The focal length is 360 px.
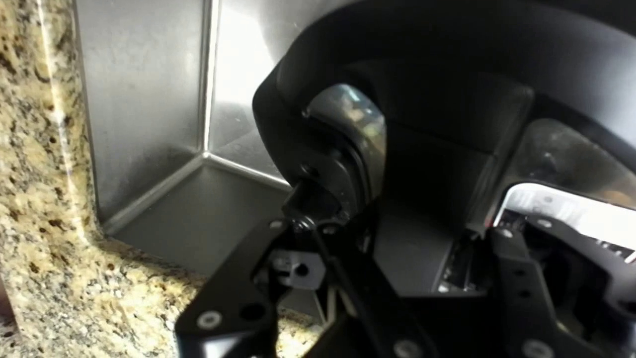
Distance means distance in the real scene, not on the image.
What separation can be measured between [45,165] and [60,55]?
7.2cm

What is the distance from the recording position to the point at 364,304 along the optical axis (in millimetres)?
83

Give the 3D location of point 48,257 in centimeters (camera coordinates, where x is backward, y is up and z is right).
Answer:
(-26.5, -5.6, -19.7)

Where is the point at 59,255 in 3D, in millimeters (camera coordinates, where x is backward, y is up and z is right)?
(-260, -54, -186)

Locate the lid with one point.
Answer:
(422,99)

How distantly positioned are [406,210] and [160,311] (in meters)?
0.21

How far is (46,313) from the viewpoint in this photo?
0.31 meters

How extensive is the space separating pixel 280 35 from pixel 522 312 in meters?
0.28

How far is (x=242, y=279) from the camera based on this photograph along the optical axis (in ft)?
0.33

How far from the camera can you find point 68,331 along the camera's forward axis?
1.018 feet

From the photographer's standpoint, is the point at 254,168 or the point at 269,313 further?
the point at 254,168

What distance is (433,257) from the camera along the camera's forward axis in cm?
13.7

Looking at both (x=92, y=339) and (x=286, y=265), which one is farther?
(x=92, y=339)

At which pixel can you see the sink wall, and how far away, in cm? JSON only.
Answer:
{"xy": [144, 84], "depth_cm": 26.2}

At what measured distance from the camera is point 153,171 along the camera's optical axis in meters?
0.31

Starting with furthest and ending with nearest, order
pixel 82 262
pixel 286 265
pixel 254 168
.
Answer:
pixel 254 168
pixel 82 262
pixel 286 265

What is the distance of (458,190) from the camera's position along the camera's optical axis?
123mm

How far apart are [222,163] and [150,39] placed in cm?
14.7

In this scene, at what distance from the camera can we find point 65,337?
318 mm
